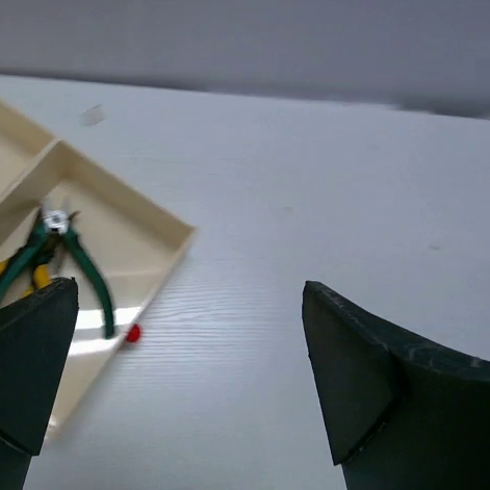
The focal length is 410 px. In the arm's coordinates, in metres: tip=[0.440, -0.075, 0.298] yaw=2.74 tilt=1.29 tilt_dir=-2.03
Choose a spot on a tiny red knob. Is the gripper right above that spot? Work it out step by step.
Tiny red knob: at (132, 333)
Spot straight below the gripper: (139, 369)
Gap right in the picture ≈ -0.011 m
Gap up in the picture ≈ 0.029 m
Picture right, in the arm's axes = (cos(yaw), sin(yaw)) = (cos(2.74), sin(2.74)) = (-0.920, 0.391)
Picture up, in the arm's axes = (-sin(yaw), cos(yaw)) = (-0.391, -0.920)
Move = gap right × picture right + gap up × picture up = -0.011 × (-0.920, 0.391) + 0.029 × (-0.391, -0.920) = (-0.001, -0.031) m
New position = tip + move = (0.440, -0.075) + (-0.001, -0.031) = (0.439, -0.106) m
Length of the move = √((-0.001)² + (-0.031)²) = 0.031 m
Lined up (within 0.02 m)? 0.031 ≥ 0.02, so no
